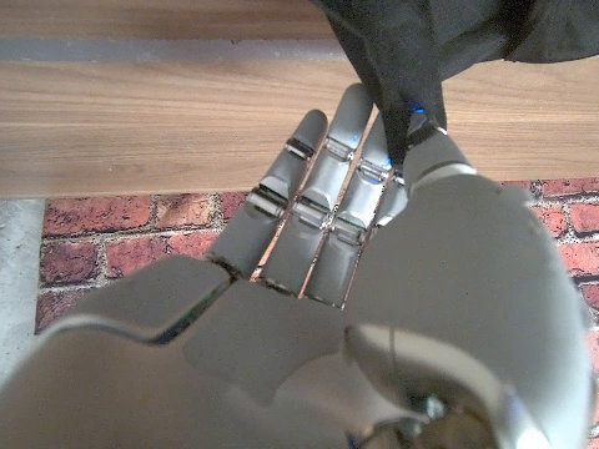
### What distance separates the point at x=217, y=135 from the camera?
33.3 cm

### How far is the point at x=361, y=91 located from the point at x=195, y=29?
15.1 cm

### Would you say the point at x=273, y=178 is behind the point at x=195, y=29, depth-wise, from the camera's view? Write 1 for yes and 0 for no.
0

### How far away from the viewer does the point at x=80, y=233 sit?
50.1 cm

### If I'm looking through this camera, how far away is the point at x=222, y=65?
24.4 cm

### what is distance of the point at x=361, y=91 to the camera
13.0 cm

